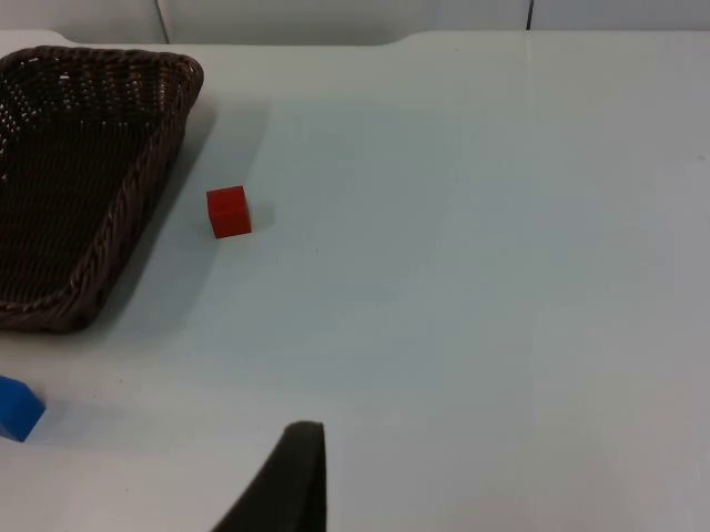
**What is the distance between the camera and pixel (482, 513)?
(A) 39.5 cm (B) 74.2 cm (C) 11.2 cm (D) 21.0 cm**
A

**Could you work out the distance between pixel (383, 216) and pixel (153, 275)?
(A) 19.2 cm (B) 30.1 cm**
A

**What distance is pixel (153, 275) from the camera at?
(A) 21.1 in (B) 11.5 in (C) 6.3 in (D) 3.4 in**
A

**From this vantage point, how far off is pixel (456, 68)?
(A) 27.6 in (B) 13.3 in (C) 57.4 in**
A

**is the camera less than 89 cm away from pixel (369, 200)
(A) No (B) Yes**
B

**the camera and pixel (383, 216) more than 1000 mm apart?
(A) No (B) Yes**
A

